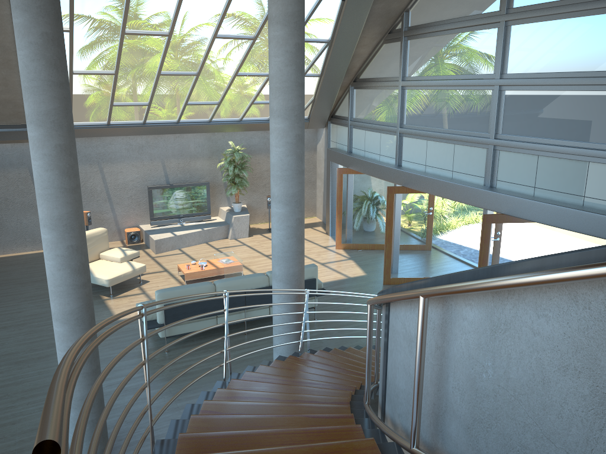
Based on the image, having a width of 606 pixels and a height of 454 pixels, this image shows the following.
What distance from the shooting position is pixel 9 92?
9544mm

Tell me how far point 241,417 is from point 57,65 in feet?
10.9

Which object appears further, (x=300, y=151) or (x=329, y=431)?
(x=300, y=151)

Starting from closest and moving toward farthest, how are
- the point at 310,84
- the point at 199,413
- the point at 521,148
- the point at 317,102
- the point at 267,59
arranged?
the point at 199,413 < the point at 521,148 < the point at 267,59 < the point at 310,84 < the point at 317,102

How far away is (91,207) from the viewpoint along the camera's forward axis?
12.9 meters

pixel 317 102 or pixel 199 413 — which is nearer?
pixel 199 413

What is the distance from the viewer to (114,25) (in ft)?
27.1

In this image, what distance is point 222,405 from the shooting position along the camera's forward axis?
3.42 meters

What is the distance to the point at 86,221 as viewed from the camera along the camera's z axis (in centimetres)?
1234

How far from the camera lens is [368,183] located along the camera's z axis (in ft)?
40.2

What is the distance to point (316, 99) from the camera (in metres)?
12.4

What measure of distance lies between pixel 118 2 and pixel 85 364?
539cm

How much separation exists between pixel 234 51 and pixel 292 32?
15.7ft

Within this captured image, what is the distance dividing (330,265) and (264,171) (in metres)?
4.37

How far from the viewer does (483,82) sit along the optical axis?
26.4ft

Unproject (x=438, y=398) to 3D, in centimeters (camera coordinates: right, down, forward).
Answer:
(59, 74, 226)

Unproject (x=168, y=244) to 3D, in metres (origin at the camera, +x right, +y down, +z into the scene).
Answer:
(-3.19, 0.42, 12.48)

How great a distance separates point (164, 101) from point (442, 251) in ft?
21.4

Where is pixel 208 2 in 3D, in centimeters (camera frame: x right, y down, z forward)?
(-149, -351, 821)

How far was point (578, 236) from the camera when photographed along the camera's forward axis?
26.1 ft

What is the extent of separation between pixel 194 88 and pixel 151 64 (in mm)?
1329

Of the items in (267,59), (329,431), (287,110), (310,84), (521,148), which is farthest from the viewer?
(310,84)
